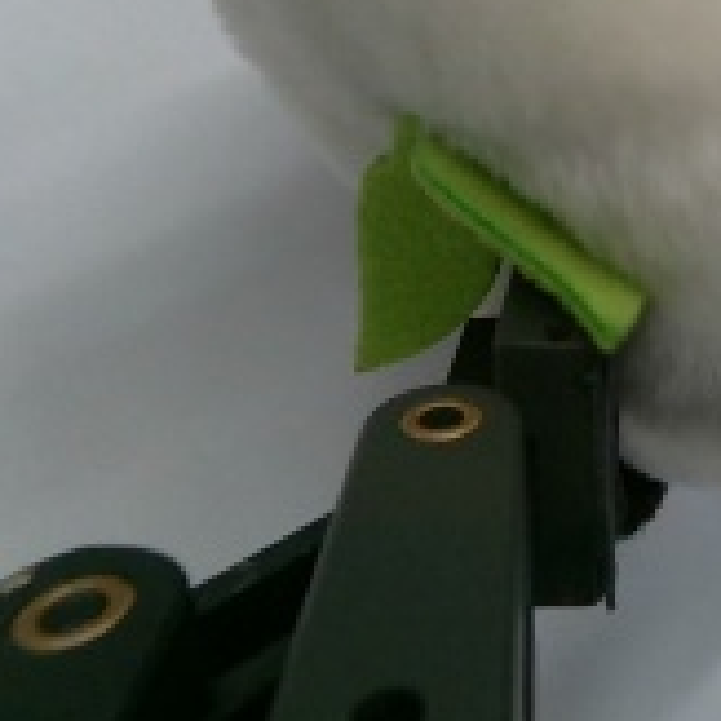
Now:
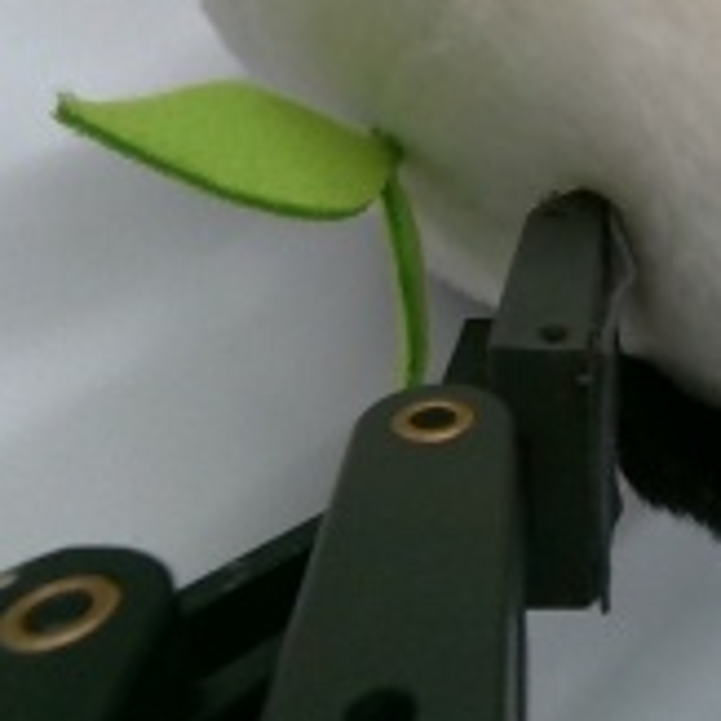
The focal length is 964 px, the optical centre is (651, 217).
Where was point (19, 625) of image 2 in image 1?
on the gripper
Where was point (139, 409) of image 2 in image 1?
out of view
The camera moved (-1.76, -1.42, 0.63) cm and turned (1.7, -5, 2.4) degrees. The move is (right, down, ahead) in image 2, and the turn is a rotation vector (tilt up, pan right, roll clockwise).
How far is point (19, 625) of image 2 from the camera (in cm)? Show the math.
Same point in image 1: it moves with the camera, so can't triangulate
Depth by eye ≈ 5.5 cm
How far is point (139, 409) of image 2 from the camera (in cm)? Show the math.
Same point in image 1: out of view, so can't triangulate
Depth by eye ≈ 13.8 cm
